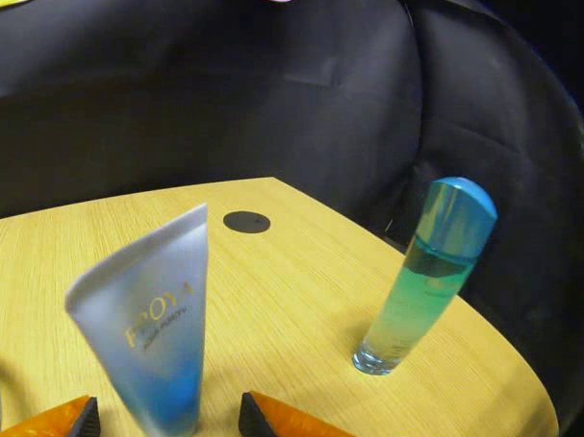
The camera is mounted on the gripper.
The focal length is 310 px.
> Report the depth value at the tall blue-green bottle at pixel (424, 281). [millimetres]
approximately 141 mm
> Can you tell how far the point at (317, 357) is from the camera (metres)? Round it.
approximately 0.18 m
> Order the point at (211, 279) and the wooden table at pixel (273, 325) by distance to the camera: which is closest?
the wooden table at pixel (273, 325)
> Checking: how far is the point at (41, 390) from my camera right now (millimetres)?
approximately 97 mm
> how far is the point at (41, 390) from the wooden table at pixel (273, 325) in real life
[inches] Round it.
approximately 6 in
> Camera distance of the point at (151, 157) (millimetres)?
approximately 366 mm
